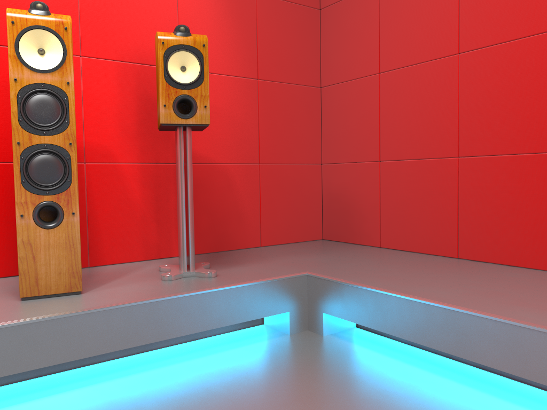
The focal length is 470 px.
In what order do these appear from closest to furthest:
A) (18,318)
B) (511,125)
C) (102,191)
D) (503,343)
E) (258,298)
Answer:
(503,343) < (18,318) < (258,298) < (511,125) < (102,191)

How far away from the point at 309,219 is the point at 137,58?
1421 mm

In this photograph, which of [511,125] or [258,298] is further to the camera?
[511,125]

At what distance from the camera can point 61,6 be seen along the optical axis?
2162 millimetres

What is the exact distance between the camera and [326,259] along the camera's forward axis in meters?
2.40

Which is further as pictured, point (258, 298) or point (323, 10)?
point (323, 10)

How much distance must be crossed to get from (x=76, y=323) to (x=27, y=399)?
0.86 feet

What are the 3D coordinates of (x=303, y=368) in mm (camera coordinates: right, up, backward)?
(103, -570, -1649)

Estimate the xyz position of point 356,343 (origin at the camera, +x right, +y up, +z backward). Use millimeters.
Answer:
(330, -553, -1896)

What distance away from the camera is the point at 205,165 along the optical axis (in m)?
2.62

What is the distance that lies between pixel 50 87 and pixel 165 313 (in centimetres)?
89

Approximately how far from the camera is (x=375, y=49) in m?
2.71

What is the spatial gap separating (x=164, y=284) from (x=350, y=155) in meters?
1.51

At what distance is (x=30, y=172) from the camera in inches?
64.8

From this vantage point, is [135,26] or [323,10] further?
[323,10]

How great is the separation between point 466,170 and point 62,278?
72.5 inches

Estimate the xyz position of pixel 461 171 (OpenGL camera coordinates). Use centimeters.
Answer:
(92, 16, -231)

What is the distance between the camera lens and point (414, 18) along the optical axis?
8.17 feet

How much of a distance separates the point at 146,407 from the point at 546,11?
2.13 meters

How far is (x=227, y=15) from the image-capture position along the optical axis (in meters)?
2.67

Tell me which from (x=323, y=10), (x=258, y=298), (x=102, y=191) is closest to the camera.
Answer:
(x=258, y=298)

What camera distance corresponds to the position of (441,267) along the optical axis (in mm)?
2139

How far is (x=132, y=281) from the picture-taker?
1955 mm
